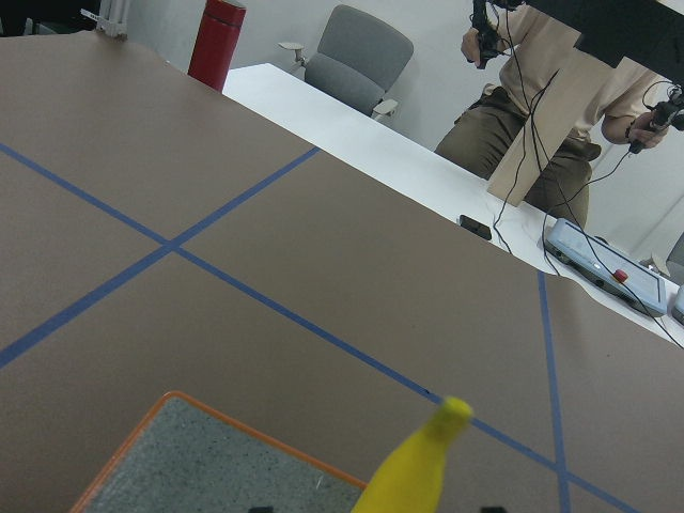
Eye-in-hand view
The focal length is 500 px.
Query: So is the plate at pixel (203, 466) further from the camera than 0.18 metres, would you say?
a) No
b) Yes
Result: b) Yes
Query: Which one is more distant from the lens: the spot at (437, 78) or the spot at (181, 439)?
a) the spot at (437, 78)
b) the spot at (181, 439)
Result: a) the spot at (437, 78)
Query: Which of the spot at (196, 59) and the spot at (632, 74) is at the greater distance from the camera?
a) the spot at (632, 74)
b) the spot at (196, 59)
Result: a) the spot at (632, 74)
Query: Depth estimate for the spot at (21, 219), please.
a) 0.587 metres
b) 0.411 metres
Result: b) 0.411 metres
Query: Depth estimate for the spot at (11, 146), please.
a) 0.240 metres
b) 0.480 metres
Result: b) 0.480 metres
